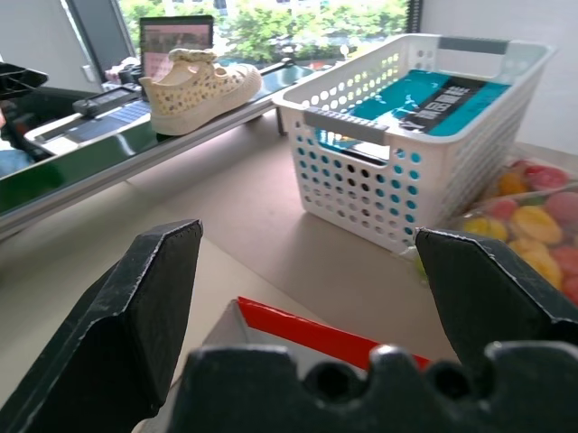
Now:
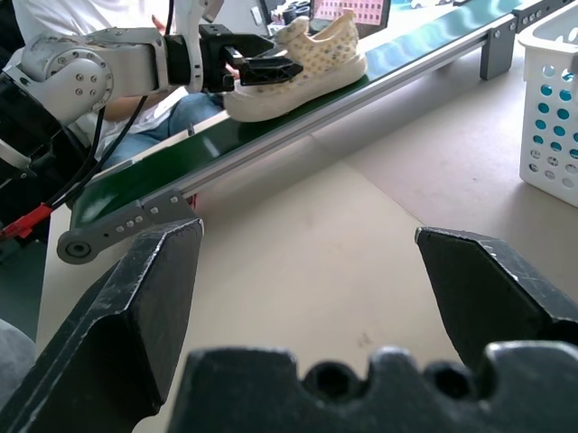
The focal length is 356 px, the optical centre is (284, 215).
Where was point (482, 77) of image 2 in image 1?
[280, 132]
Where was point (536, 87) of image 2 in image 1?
[293, 136]
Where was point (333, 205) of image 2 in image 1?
hidden
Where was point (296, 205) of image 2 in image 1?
[111, 250]
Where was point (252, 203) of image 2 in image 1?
[63, 254]
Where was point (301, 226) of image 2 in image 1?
hidden
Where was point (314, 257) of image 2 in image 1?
hidden
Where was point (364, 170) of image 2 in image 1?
[180, 212]
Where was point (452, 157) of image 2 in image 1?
[254, 196]
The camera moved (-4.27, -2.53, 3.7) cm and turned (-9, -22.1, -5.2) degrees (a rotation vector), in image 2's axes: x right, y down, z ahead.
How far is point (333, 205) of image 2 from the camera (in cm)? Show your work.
Same point in image 1: hidden, so can't triangulate
Depth: about 37.3 cm
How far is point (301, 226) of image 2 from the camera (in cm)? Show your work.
Same point in image 1: hidden, so can't triangulate
Depth: about 36.4 cm
